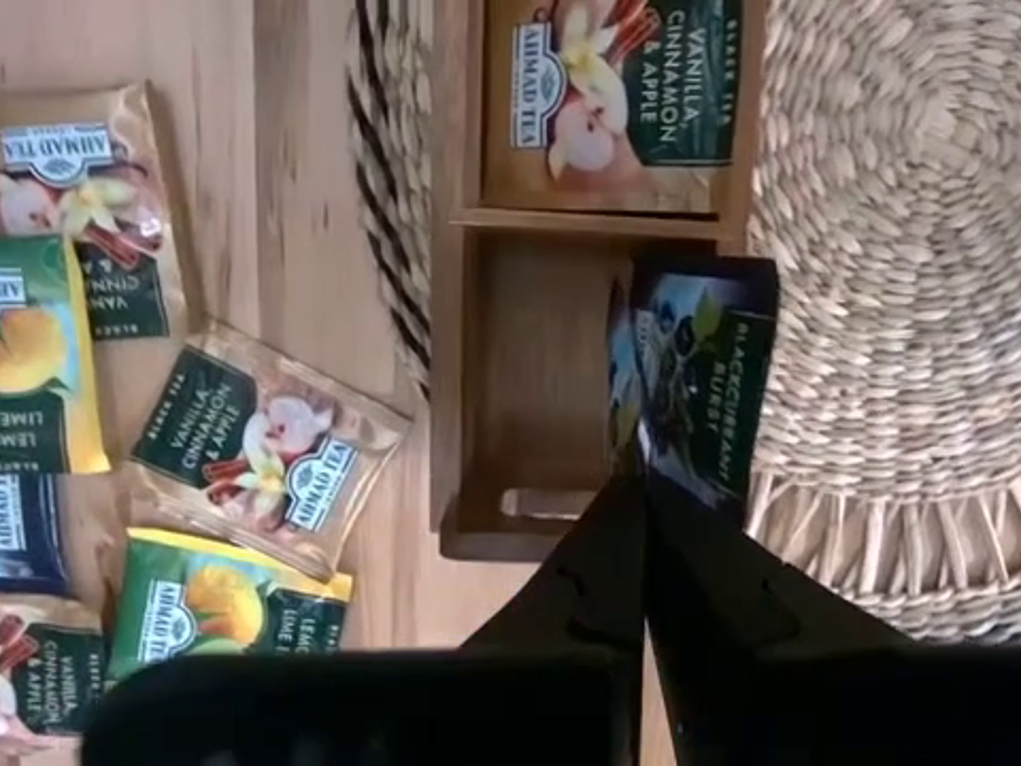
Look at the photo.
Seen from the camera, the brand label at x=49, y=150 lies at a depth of 20 centimetres.
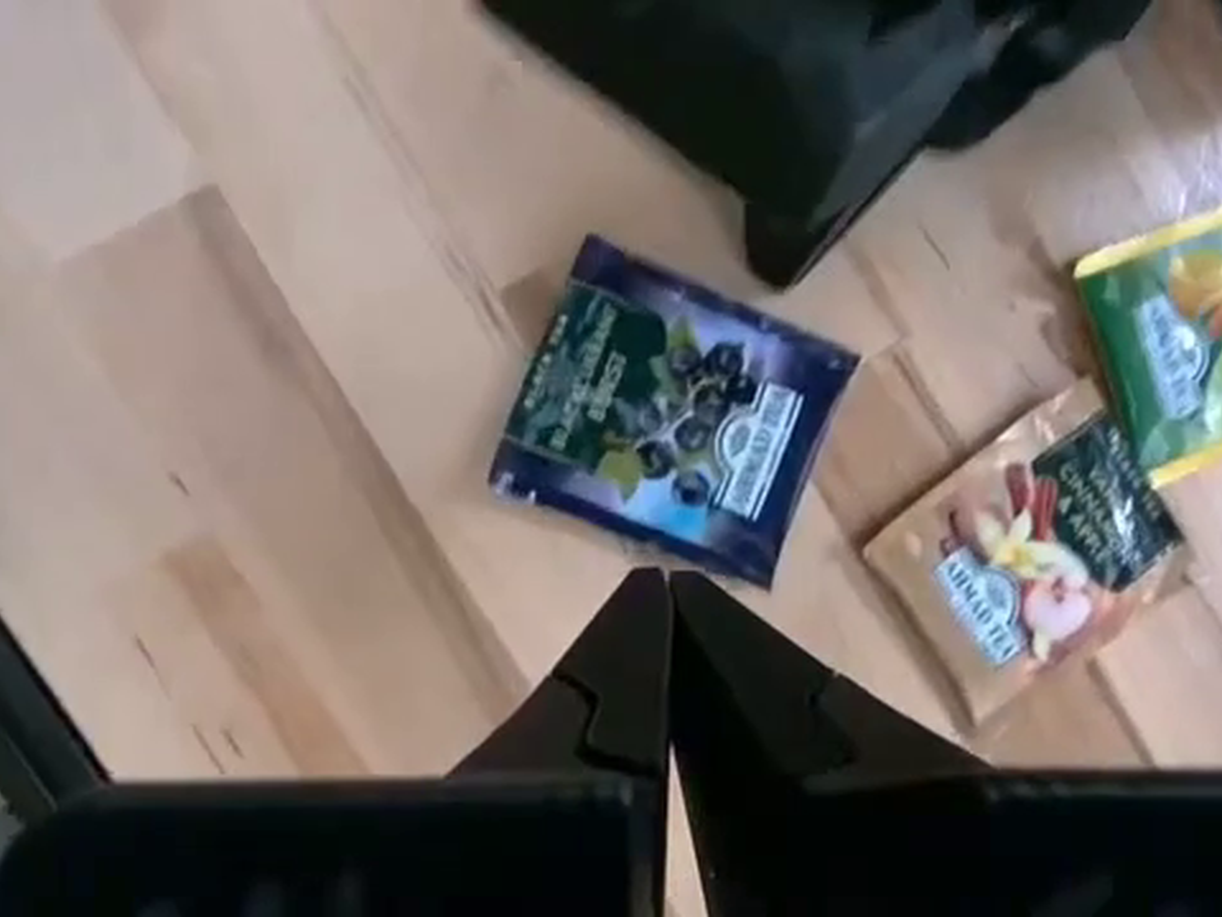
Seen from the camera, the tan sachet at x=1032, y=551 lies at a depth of 21 centimetres.
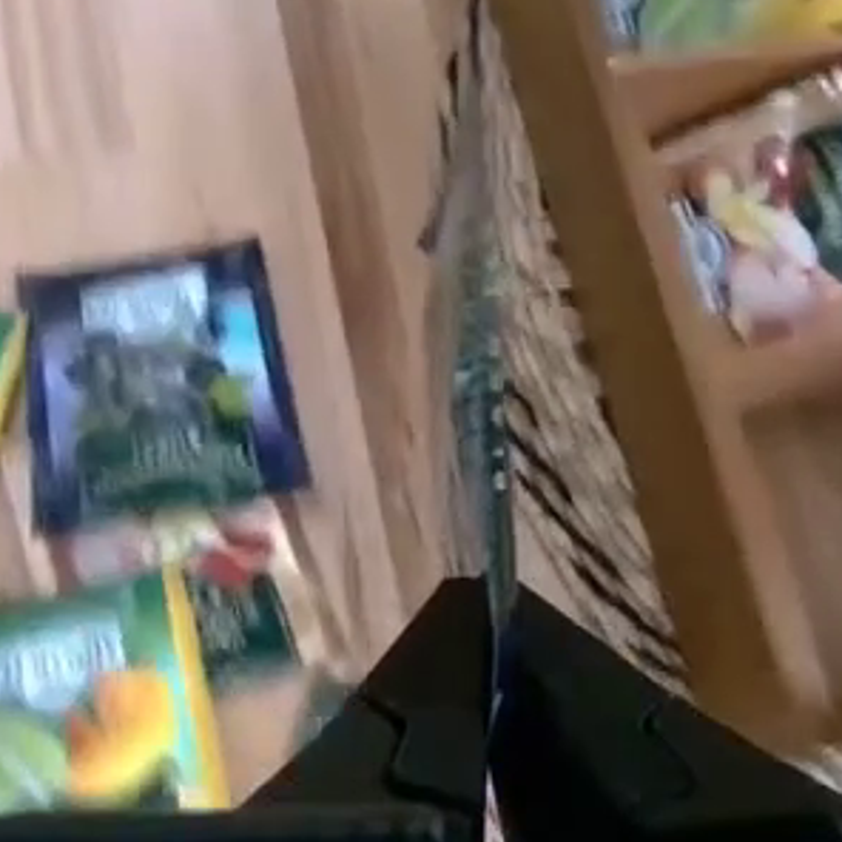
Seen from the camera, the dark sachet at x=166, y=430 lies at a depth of 22 centimetres.
